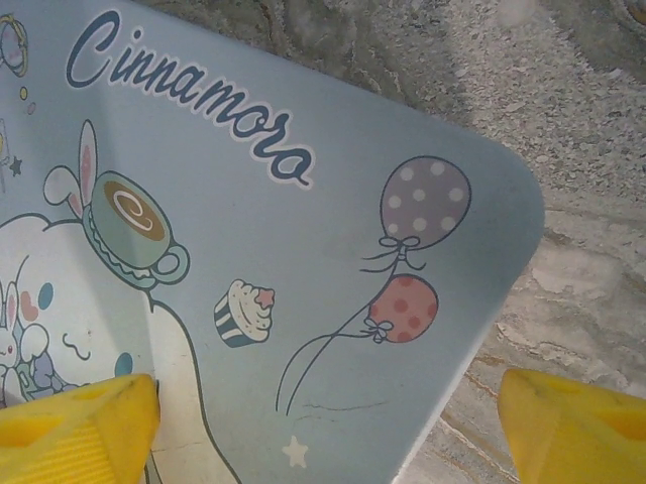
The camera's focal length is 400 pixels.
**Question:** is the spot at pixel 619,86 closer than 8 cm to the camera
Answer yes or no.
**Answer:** No

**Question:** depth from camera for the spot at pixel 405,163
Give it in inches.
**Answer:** ~3.2 in

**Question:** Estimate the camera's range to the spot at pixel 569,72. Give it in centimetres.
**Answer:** ~12.9 cm

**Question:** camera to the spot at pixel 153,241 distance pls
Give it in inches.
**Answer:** ~3.8 in

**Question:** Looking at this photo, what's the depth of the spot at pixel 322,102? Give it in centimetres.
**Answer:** ~8.7 cm

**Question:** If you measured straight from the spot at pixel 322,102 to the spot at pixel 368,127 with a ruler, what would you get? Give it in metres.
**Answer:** ~0.012 m

